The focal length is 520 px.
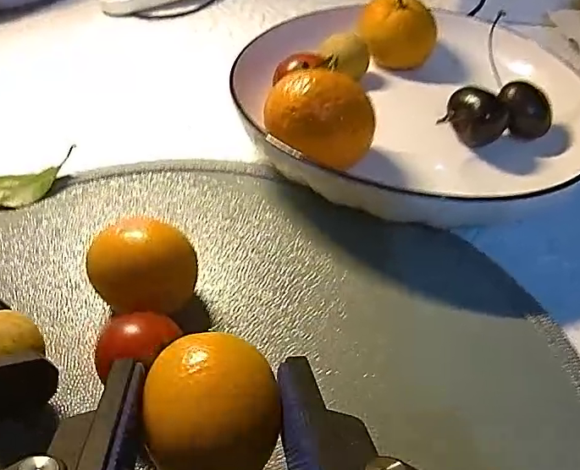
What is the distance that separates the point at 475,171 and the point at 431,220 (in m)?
0.050

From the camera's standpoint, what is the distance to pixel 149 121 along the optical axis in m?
0.254

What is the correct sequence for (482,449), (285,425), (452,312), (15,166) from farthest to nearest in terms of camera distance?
(15,166), (452,312), (482,449), (285,425)

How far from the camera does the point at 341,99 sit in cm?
18.3

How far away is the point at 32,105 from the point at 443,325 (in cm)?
24.9

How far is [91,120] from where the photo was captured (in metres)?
0.256

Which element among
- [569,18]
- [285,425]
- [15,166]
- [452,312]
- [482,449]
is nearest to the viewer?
[285,425]

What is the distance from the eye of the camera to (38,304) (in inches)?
6.78

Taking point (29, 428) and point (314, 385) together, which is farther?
point (29, 428)

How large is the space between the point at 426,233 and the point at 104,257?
0.380ft

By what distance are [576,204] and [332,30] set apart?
0.159 metres

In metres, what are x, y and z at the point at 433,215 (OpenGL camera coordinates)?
(0.049, 0.007, -0.172)

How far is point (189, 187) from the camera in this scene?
0.703ft

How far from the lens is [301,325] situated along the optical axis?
16.7 centimetres

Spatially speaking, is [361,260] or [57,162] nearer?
[361,260]

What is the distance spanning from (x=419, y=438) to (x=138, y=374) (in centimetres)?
8.2

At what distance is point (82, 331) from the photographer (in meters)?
0.165

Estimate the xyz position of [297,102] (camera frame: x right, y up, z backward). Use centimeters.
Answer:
(0.3, 4.7, -18.3)

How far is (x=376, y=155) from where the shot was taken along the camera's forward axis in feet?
0.721

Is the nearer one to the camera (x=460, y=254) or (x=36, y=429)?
(x=36, y=429)

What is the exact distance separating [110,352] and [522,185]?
0.170m

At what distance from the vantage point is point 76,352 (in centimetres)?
15.9

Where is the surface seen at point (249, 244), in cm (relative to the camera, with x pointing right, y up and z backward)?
(-1.5, -0.4, -19.1)
